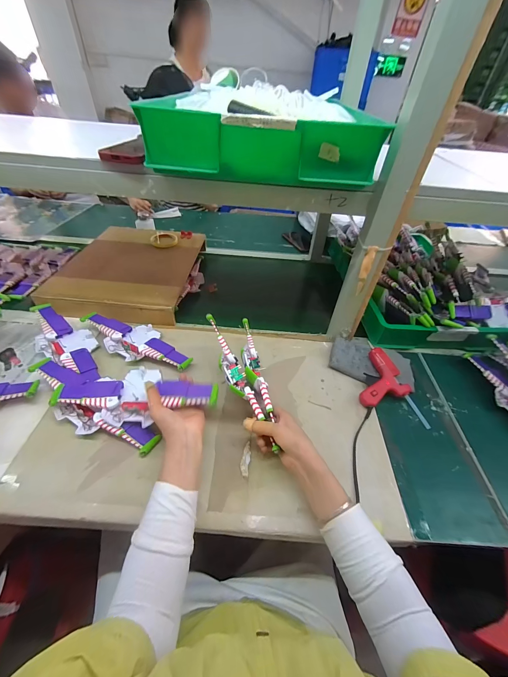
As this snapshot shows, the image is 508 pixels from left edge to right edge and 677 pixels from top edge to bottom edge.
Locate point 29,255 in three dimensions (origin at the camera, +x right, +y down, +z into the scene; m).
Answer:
(-0.727, -0.267, 0.851)

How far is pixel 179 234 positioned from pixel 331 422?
79.2cm

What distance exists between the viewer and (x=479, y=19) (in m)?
0.302

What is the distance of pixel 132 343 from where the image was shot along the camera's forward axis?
61.1 centimetres

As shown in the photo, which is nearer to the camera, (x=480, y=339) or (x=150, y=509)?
(x=150, y=509)

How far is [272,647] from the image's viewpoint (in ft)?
0.787

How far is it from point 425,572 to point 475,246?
4.236 ft

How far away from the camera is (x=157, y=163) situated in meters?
0.406

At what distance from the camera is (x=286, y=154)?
38.9cm

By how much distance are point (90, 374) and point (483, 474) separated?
77.4 cm

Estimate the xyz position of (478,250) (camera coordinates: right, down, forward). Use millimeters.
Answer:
(1020, -399, 1194)

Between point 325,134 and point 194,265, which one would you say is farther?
point 194,265

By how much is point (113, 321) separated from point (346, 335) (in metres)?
0.574

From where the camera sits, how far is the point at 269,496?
42.7 centimetres

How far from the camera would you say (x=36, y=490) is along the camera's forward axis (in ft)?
1.353

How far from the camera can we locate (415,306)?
661 mm

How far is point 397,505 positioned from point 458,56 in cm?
62.8

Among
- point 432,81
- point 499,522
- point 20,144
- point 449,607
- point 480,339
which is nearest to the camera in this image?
point 432,81

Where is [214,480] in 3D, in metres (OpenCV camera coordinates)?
(-0.065, 0.235, 0.435)

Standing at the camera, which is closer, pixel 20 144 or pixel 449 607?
pixel 449 607

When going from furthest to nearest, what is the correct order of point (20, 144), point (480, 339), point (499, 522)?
point (20, 144) > point (480, 339) > point (499, 522)

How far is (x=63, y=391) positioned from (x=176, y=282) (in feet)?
1.276

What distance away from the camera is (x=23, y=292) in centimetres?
72.5
